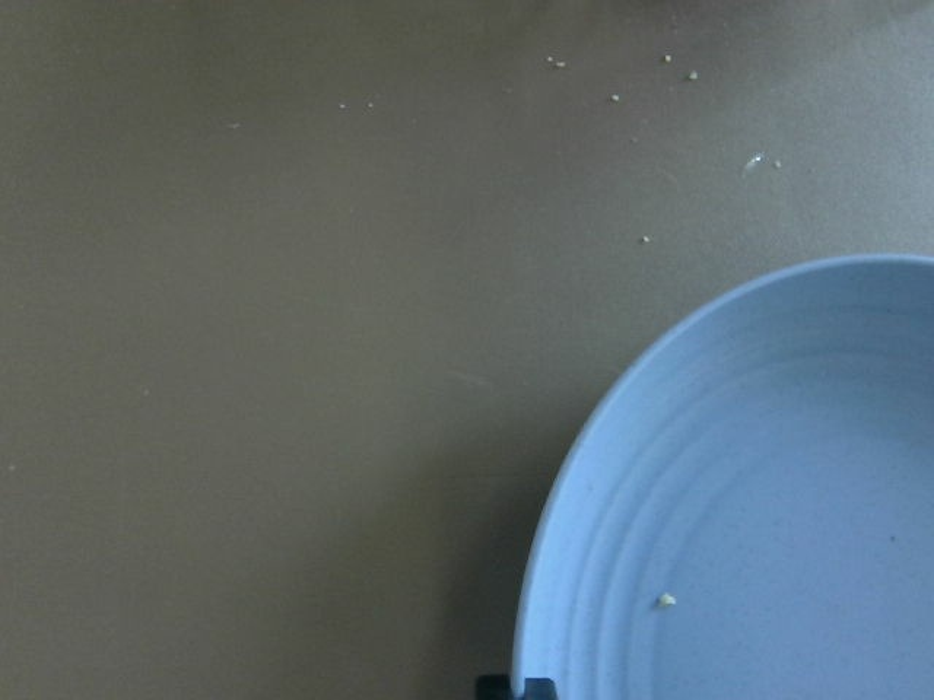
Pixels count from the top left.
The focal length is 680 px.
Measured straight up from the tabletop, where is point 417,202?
0.0 in

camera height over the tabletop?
7.3 in

